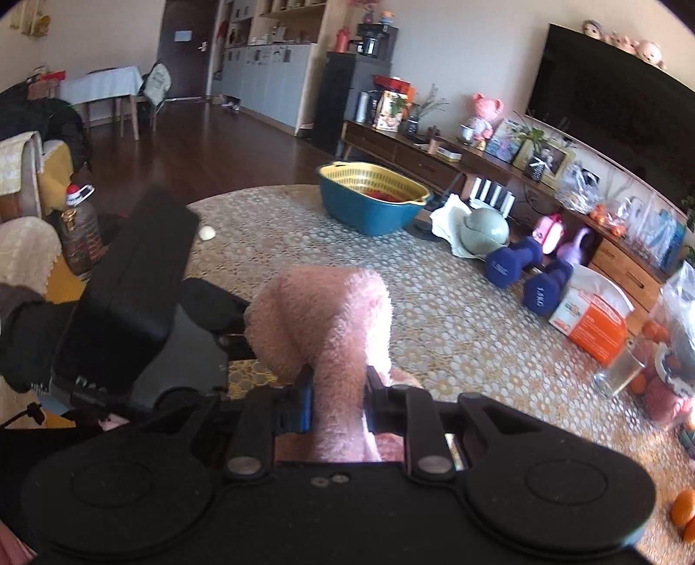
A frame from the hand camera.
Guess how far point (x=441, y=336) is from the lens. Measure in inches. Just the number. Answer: 14
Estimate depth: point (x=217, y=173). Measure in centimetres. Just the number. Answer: 198
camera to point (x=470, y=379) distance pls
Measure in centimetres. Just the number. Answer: 32
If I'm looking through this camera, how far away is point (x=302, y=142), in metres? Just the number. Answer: 2.78
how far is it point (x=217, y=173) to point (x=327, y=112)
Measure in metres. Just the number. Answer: 1.13
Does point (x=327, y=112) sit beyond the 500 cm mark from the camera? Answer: No.
